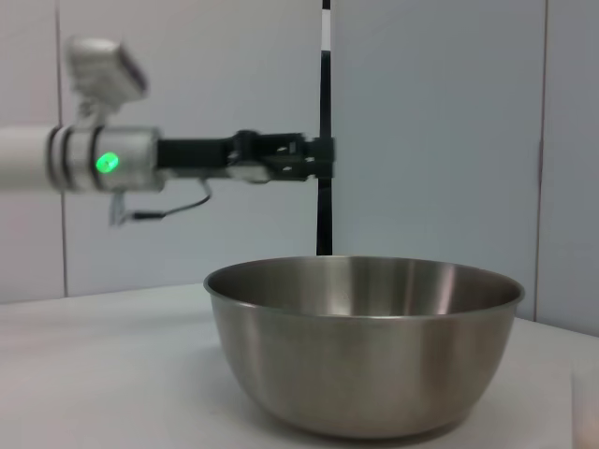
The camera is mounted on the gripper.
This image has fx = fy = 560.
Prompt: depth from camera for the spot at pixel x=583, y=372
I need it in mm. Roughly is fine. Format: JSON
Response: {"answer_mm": 496}

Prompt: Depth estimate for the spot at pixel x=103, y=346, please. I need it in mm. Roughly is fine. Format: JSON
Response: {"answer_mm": 548}

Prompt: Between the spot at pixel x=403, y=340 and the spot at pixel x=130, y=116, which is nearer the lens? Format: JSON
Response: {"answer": "spot at pixel x=403, y=340"}

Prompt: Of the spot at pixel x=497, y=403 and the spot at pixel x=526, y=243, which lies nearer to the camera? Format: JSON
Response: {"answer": "spot at pixel x=497, y=403"}

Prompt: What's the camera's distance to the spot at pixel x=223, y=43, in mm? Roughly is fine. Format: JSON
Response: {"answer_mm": 857}

